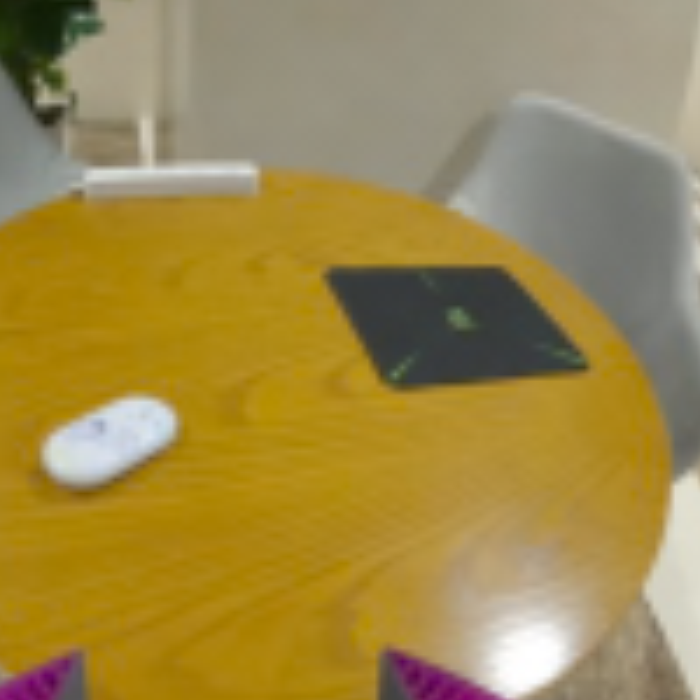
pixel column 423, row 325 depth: 62cm
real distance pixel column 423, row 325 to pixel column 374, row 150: 87cm
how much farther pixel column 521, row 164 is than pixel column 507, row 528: 87cm
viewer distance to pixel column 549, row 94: 141cm
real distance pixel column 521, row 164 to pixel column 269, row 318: 94cm
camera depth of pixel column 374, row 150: 137cm
